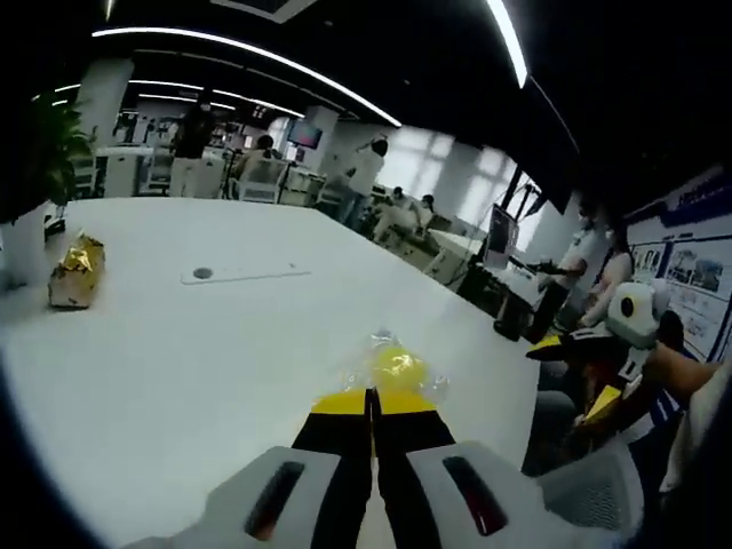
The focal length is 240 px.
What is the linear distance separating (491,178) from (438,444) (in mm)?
5128

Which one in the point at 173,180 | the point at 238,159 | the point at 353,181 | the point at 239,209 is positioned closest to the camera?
the point at 239,209

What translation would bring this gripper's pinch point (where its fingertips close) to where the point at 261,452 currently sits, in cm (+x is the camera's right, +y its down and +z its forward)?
(-10.3, 12.0, 4.5)

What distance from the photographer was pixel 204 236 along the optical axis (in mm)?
507

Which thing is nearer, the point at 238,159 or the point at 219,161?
the point at 219,161

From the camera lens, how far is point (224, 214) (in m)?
0.692

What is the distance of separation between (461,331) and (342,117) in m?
7.295

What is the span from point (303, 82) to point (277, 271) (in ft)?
18.828

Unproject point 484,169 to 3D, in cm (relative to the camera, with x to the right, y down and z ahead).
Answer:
(230.4, -212.9, 420.7)

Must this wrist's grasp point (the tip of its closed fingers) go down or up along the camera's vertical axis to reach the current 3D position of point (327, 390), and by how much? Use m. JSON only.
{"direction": "down", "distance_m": 0.095}

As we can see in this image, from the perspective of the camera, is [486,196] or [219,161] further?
[486,196]

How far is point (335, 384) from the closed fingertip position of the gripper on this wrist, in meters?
0.195

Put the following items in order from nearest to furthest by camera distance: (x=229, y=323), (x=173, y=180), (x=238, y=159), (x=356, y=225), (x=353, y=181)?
(x=229, y=323), (x=173, y=180), (x=238, y=159), (x=353, y=181), (x=356, y=225)

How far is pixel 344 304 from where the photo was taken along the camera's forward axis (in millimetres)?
481

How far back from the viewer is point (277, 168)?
99.33 inches

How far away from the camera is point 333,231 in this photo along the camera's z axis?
3.104 feet

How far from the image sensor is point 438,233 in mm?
2243

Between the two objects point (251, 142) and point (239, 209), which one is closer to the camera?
point (239, 209)

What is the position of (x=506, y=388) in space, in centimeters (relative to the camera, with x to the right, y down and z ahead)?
(26.8, 22.5, 38.8)

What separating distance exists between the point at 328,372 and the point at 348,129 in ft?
23.012

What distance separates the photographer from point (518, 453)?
0.785 ft

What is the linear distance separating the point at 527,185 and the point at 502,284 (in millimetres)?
1275

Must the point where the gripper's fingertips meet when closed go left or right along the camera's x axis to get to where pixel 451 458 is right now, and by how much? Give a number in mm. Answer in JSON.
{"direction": "right", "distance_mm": 24}

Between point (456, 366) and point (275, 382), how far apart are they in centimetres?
32.2

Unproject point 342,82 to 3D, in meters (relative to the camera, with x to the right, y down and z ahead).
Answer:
(-0.528, -3.596, 3.478)

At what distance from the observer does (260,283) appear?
43.5cm

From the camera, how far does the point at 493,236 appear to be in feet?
2.710
